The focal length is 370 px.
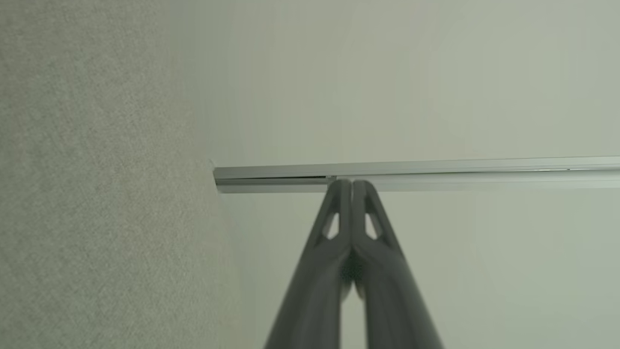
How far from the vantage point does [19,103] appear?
183 millimetres

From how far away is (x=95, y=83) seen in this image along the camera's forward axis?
234 millimetres

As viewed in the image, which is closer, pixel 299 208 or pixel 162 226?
pixel 162 226

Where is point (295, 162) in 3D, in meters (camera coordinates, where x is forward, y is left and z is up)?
(0.715, 0.026, 0.024)

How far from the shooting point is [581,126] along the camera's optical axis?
58.3 cm

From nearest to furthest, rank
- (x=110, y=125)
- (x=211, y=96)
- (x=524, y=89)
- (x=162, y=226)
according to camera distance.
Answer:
(x=110, y=125)
(x=162, y=226)
(x=524, y=89)
(x=211, y=96)

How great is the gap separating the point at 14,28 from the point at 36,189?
0.076 m

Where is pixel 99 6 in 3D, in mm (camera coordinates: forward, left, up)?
(240, 130, 104)

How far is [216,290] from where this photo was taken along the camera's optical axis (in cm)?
40.0

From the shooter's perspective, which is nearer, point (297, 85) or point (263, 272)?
point (297, 85)

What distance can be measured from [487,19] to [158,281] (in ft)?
2.029

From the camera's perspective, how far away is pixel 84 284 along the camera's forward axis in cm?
21.8

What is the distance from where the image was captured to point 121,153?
25.5cm

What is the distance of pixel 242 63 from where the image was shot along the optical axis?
66.1 cm

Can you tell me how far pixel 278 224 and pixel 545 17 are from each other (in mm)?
621

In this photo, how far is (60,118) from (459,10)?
594 millimetres

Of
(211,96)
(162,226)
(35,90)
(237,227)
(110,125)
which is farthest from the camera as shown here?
(237,227)

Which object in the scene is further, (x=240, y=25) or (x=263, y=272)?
(x=263, y=272)

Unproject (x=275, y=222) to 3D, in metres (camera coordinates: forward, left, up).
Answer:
(0.786, 0.070, -0.101)

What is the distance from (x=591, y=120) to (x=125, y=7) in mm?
691

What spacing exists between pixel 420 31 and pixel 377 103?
0.146m

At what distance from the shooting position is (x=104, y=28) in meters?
0.244

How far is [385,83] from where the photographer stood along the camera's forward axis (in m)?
0.654
